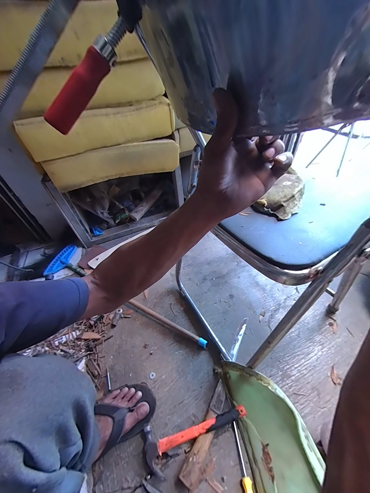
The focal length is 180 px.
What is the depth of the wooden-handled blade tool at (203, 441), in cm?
47.0
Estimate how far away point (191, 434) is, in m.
0.416
